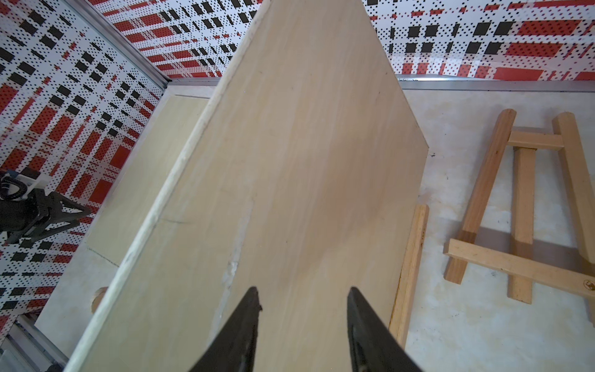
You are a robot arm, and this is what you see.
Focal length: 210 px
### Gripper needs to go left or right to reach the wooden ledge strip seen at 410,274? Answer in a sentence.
From the hand's current position, the wooden ledge strip seen at 410,274 is to the right.

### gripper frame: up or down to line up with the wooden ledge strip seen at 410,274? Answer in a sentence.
In the gripper frame, pointing straight at the wooden ledge strip seen at 410,274 requires the gripper to move down.

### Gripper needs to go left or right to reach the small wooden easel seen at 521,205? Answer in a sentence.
From the hand's current position, the small wooden easel seen at 521,205 is to the right.

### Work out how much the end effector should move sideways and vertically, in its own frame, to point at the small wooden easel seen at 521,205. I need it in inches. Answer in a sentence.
The sideways and vertical offset from the gripper's axis to the small wooden easel seen at 521,205 is 12.7 inches to the right and 3.0 inches down.

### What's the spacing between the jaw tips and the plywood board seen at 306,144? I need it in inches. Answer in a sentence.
The separation between the fingertips and the plywood board seen at 306,144 measures 3.8 inches.

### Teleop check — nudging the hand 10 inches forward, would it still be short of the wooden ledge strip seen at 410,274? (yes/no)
No

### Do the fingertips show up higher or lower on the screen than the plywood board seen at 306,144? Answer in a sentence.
In the 2D image, the fingertips appear lower than the plywood board seen at 306,144.

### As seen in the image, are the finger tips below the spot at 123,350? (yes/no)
No.

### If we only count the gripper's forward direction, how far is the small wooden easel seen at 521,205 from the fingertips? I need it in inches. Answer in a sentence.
The axial distance from the jaws to the small wooden easel seen at 521,205 is 7.8 inches.

